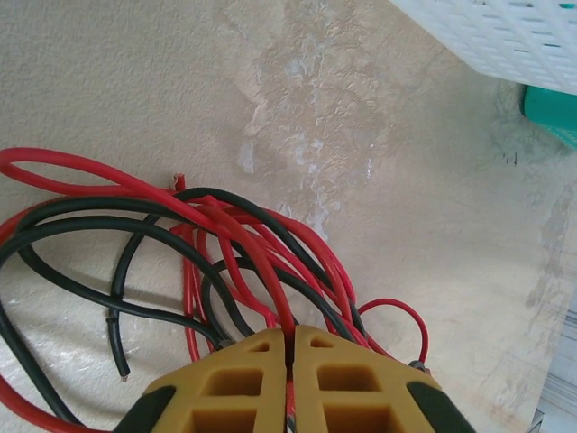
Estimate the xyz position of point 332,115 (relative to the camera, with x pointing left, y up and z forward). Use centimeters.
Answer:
(-2.0, 4.2, 15.2)

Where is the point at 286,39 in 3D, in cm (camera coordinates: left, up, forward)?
(-0.1, 6.5, 12.9)

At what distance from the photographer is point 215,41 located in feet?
0.37

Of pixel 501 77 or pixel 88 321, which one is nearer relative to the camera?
pixel 88 321

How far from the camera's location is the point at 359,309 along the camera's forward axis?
0.634 feet

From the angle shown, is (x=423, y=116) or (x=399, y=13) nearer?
(x=399, y=13)

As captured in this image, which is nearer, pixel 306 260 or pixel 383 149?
pixel 306 260

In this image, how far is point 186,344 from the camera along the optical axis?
13.3cm

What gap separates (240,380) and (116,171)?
0.06m

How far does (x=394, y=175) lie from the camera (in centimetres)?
18.9

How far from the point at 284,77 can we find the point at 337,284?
7.9cm

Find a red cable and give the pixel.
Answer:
[244, 248]

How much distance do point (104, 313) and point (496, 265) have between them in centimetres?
31.7

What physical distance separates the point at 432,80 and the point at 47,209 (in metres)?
0.19

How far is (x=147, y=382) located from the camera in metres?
0.13

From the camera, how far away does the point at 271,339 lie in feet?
0.27

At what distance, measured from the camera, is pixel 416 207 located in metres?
0.21

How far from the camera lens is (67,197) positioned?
3.76 inches
